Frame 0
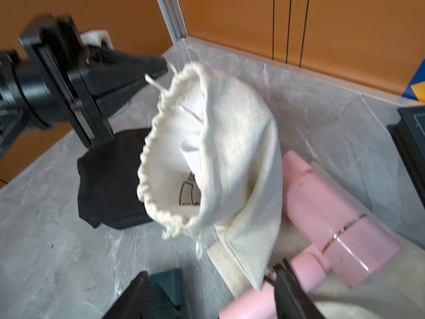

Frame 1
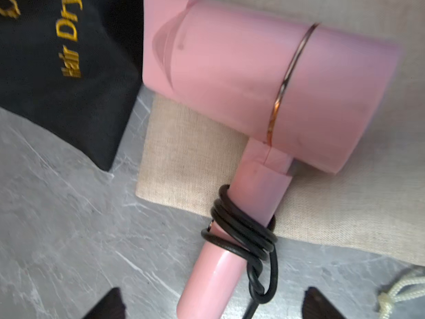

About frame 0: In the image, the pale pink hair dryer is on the right.
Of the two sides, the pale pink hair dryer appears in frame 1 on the right.
